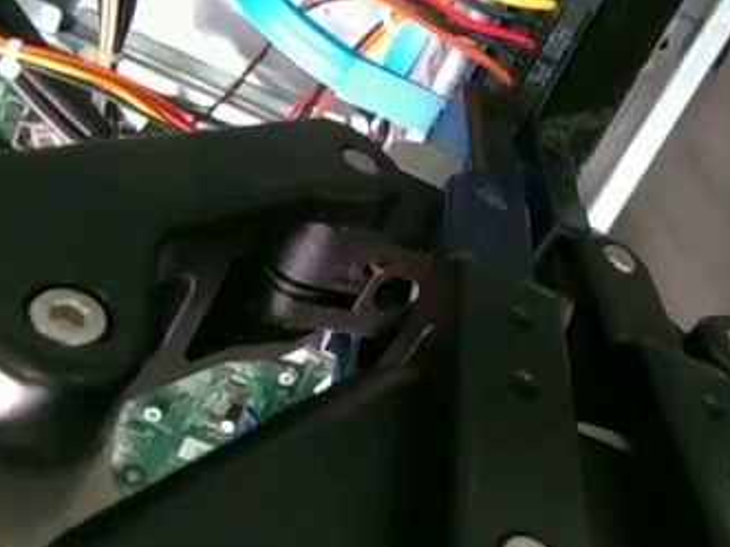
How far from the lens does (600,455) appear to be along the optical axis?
3.59 inches

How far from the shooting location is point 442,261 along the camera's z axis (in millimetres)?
103

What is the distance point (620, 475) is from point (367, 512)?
30 mm

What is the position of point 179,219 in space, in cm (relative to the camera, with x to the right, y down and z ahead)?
(-1.8, -0.6, 8.9)

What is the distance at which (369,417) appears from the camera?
3.26 inches

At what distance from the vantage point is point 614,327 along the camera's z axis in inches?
4.13

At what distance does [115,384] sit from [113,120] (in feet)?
0.653

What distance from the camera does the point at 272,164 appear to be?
10.4 centimetres

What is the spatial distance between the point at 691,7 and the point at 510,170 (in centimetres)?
5.5

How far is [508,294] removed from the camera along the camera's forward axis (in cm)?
9.5

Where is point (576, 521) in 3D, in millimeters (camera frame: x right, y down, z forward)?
(17, 20, 71)

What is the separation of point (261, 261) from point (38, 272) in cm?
3.5

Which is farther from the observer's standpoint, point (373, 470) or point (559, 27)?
point (559, 27)

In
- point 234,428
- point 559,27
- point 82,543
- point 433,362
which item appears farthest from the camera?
point 234,428

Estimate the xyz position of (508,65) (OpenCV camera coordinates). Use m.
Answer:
(0.025, -0.037, 0.151)

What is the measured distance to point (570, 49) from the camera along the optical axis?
148 millimetres

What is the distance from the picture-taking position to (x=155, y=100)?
0.231m

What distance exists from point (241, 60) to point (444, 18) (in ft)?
0.589

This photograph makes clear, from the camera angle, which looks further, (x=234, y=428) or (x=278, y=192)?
(x=234, y=428)

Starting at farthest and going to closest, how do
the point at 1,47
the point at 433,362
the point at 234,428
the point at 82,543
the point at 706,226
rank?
the point at 234,428 > the point at 706,226 > the point at 1,47 > the point at 433,362 > the point at 82,543

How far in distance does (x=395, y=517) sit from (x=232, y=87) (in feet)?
0.864

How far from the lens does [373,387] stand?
87 millimetres

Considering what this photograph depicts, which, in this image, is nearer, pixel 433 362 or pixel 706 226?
pixel 433 362
